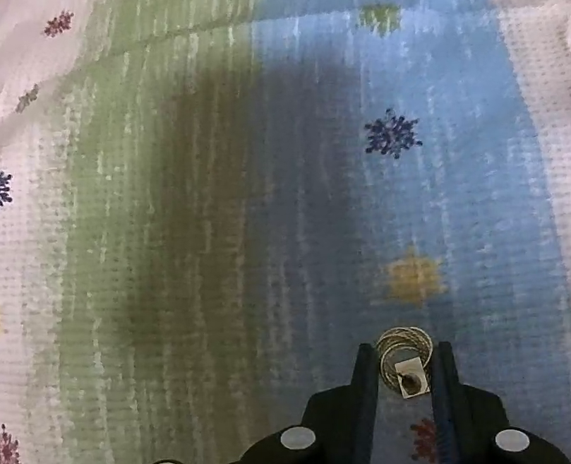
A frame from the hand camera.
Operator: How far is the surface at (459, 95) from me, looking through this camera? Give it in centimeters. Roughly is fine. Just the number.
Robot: 16
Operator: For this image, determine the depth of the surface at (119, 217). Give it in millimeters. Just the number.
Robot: 169
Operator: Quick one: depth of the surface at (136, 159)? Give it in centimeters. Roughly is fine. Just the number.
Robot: 18
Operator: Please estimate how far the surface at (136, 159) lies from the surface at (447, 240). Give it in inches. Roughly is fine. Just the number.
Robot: 5
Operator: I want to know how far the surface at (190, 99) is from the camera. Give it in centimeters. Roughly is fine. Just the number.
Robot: 18
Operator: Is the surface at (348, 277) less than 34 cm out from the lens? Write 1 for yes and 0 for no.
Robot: 1
